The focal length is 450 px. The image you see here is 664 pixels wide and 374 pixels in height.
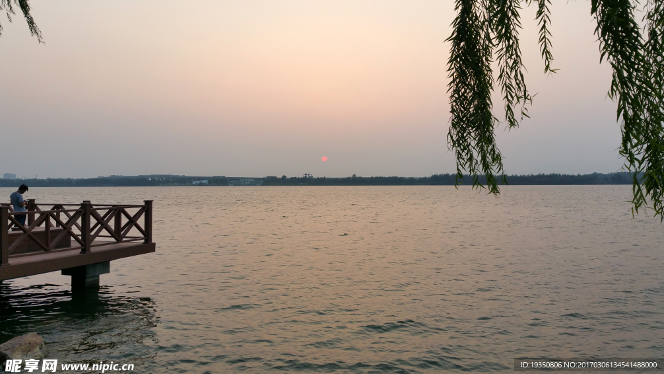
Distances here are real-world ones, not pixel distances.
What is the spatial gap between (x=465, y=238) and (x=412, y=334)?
81.4ft

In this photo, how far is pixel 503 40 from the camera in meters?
4.89

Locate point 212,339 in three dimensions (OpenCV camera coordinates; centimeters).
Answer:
(-304, 386, 1149)

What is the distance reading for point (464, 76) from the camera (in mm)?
4980

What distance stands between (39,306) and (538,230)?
1567 inches

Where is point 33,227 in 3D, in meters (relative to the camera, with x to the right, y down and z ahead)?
(-7.94, 1.08, 12.07)

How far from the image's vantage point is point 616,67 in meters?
3.55

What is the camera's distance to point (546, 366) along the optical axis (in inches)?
397

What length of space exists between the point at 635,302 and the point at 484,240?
18.6 m

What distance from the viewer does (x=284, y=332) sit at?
1207cm

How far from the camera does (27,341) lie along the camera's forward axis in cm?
954

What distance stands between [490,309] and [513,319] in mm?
1149

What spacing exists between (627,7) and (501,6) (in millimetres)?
1317

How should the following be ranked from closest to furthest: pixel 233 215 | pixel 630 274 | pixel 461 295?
1. pixel 461 295
2. pixel 630 274
3. pixel 233 215

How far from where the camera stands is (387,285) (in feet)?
59.8

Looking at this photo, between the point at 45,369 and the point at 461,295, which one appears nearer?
the point at 45,369

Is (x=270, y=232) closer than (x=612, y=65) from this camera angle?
No

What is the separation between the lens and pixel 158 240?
112 feet

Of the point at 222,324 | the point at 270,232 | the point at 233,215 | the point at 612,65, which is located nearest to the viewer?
the point at 612,65

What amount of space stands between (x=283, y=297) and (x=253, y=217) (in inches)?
1865

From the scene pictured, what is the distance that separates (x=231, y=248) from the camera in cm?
3005

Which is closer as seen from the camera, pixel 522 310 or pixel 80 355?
pixel 80 355

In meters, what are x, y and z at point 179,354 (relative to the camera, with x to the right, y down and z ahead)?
(-3.49, 3.84, 10.37)
